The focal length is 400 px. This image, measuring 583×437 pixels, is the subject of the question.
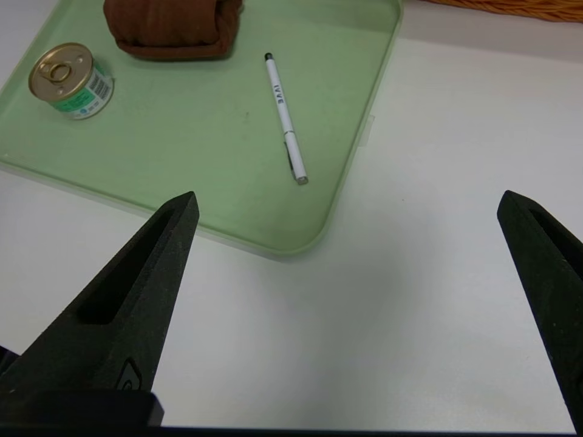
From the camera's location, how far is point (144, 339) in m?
0.084

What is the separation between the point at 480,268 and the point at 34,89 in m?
0.418

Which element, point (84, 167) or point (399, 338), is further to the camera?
point (84, 167)

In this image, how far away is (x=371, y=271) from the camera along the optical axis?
288 millimetres

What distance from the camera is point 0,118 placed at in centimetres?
42.7

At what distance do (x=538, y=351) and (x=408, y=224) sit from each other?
11.9 centimetres

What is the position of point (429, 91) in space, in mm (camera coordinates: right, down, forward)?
(116, -106, 325)

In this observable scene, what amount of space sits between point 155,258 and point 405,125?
0.272 m

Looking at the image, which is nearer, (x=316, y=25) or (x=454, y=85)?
(x=454, y=85)

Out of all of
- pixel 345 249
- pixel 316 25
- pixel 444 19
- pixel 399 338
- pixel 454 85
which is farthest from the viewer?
pixel 316 25

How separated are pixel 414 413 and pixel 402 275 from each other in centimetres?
9.1

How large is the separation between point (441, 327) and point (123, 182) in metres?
0.293

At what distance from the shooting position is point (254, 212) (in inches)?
12.72

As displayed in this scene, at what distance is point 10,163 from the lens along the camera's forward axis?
1.325ft

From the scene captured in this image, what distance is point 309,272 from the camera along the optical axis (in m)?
0.298

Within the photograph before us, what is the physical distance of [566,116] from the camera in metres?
0.291

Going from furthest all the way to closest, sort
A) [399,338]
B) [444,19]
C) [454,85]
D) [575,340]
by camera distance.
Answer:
[444,19] > [454,85] > [399,338] > [575,340]

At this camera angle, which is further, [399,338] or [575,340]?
[399,338]

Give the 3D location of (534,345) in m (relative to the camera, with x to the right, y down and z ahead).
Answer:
(0.159, 0.083, 0.247)

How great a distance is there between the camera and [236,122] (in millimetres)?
356

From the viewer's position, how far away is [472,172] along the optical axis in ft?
0.964

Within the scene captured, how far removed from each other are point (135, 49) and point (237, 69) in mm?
103

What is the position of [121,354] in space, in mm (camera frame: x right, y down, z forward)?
(-31, 25, 73)
